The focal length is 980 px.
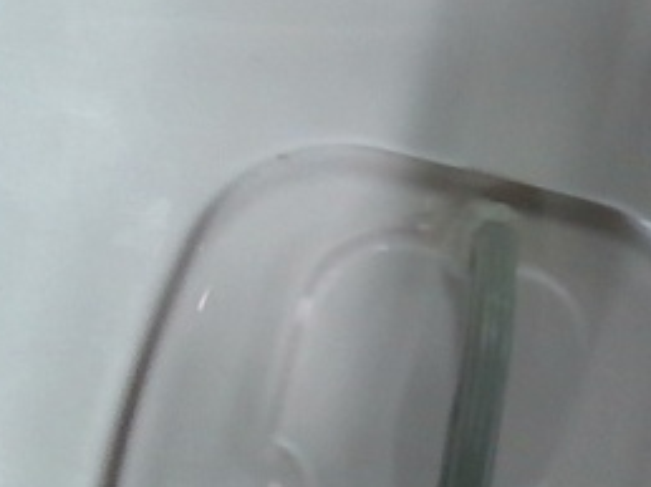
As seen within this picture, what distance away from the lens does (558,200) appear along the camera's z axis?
0.183 m

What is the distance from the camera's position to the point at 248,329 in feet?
0.601

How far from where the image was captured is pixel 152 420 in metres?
0.184

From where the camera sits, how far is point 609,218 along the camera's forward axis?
0.183 m

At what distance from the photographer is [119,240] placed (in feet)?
0.590

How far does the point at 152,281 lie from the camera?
181 mm

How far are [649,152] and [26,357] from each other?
118mm

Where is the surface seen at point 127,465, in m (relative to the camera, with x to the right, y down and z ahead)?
(-0.034, 0.039, 0.185)

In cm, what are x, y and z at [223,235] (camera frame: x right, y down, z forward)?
(-1.8, -0.2, 18.1)

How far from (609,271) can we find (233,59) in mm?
81

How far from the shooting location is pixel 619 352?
18.6 centimetres

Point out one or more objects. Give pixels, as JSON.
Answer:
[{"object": "clear handle", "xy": [470, 341]}]

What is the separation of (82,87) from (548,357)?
0.097m

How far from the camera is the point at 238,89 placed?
0.587ft
